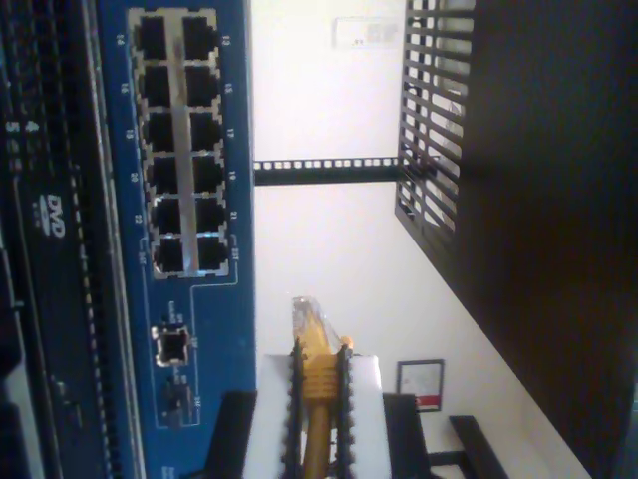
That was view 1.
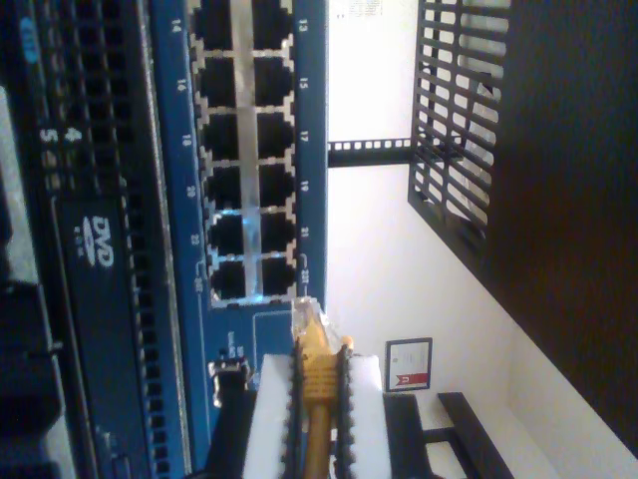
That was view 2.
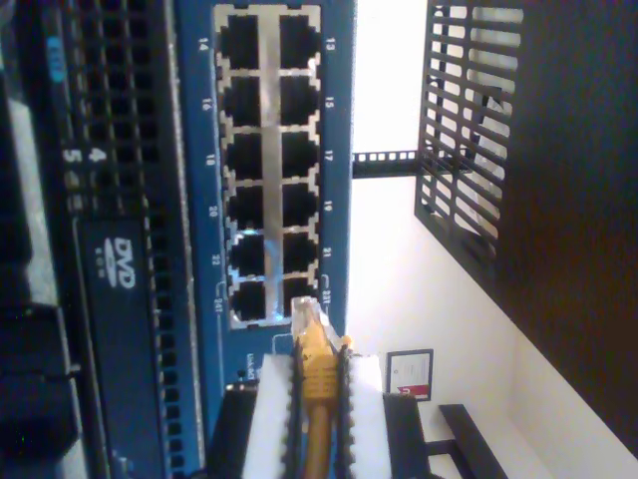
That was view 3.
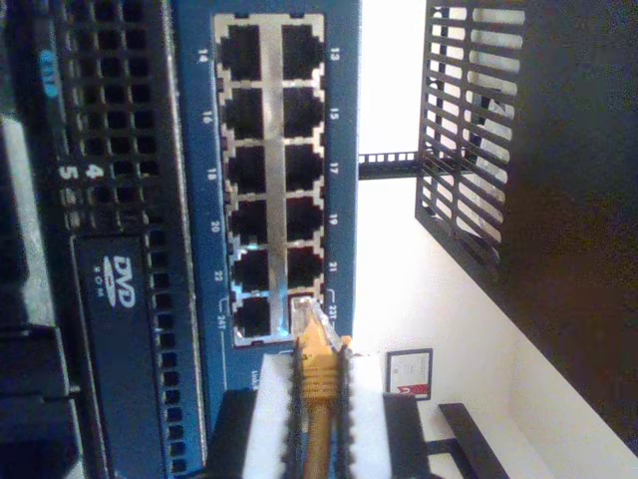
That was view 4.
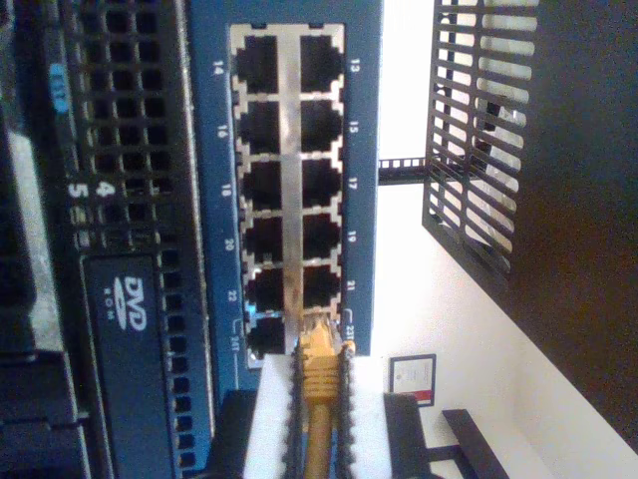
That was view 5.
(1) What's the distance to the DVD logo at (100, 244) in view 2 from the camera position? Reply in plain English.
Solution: Looking through the camera, the DVD logo at (100, 244) in view 2 is about 0.16 m away.
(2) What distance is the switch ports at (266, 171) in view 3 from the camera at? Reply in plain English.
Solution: The scene depth at the switch ports at (266, 171) in view 3 is 0.16 m.
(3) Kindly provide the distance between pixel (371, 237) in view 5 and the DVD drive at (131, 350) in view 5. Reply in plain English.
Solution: Straight-line distance, pixel (371, 237) in view 5 to the DVD drive at (131, 350) in view 5: 0.07 m.
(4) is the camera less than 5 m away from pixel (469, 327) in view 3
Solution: yes
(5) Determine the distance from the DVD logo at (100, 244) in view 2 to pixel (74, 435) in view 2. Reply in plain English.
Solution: The direct distance between the DVD logo at (100, 244) in view 2 and pixel (74, 435) in view 2 works out to 0.06 m.
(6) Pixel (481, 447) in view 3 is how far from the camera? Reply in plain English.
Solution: Along the camera's viewing axis, pixel (481, 447) in view 3 is 3.39 m out.
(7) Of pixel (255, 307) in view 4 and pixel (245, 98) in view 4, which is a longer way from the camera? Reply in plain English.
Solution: Of pixel (255, 307) in view 4 and pixel (245, 98) in view 4, the camera is farther from pixel (255, 307) in view 4.
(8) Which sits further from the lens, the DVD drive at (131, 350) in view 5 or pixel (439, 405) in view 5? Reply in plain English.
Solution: Measured from the camera, the farther of pixel (439, 405) in view 5 and the DVD drive at (131, 350) in view 5 is pixel (439, 405) in view 5.
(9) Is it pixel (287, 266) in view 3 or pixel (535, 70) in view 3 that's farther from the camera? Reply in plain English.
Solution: Given pixel (287, 266) in view 3 and pixel (535, 70) in view 3, the farther one from the lens is pixel (535, 70) in view 3.
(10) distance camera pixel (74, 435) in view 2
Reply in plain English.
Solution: By my estimate, pixel (74, 435) in view 2 is 0.18 m from the camera.
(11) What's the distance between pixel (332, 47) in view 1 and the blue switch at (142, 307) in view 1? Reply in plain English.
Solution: The real-world distance between pixel (332, 47) in view 1 and the blue switch at (142, 307) in view 1 is approximately 2.27 m.
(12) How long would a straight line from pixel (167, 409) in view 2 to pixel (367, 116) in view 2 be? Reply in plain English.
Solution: distance from pixel (167, 409) in view 2 to pixel (367, 116) in view 2 is roughly 2.30 m
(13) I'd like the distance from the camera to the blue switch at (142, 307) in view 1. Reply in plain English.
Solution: The distance from the camera to the blue switch at (142, 307) in view 1 is 0.22 m.
